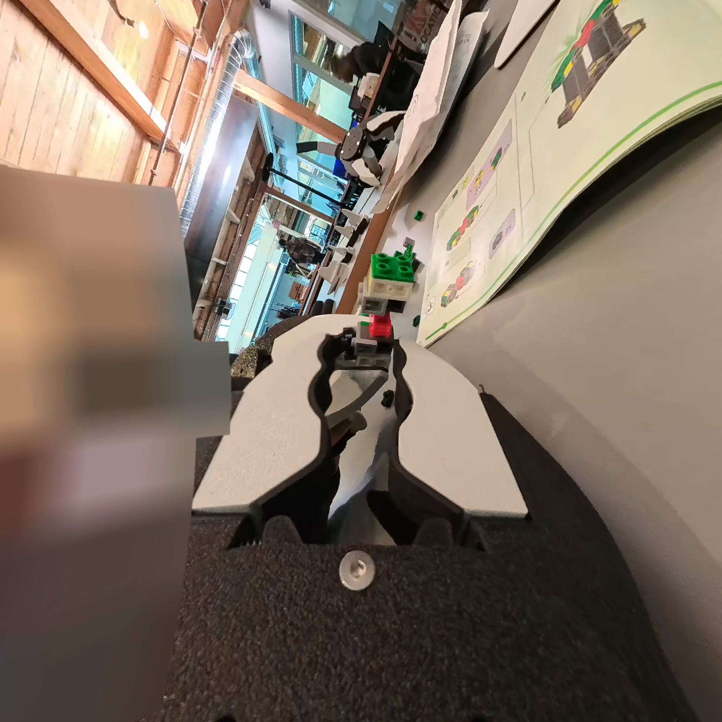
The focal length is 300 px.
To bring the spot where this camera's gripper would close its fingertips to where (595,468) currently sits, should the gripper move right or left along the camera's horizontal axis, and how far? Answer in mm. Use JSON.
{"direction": "right", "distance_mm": 72}

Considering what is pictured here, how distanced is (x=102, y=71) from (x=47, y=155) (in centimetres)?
94.6

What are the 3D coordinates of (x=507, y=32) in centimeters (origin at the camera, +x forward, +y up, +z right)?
(30.3, 32.9, 14.7)

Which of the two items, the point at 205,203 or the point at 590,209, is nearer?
the point at 590,209

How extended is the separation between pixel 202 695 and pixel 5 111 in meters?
4.251

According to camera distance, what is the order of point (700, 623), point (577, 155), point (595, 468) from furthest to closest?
1. point (577, 155)
2. point (595, 468)
3. point (700, 623)

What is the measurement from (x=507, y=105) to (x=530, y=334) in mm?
214

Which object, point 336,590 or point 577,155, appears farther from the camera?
point 577,155

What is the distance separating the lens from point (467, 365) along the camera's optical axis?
17.5 cm

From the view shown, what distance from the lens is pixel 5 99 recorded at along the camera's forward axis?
7.911 ft

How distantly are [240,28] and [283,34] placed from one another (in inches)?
31.95

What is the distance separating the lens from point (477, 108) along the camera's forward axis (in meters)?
0.322

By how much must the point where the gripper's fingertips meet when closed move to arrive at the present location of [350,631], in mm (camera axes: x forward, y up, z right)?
(-100, -48, -2)

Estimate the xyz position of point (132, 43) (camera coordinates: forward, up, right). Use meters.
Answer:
(3.327, 3.484, -2.513)

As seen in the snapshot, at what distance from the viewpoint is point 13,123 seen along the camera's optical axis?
2525mm

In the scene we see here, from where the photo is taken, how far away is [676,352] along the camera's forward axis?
84 millimetres

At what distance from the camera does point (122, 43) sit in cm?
320.2

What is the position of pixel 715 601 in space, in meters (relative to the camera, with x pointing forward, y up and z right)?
(0.063, -0.050, 0.073)

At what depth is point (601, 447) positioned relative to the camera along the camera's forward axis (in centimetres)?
9.4

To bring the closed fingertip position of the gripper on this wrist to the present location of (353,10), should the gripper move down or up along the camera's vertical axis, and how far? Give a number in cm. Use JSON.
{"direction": "up", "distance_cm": 481.4}

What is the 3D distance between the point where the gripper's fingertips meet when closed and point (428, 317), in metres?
0.116

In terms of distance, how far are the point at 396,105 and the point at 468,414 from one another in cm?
357.8

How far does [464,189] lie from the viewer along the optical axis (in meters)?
0.273

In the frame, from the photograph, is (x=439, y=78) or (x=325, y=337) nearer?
(x=325, y=337)

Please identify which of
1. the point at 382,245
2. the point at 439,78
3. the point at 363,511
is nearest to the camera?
the point at 363,511

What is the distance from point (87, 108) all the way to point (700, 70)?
4.902m

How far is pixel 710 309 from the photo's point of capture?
0.264 ft
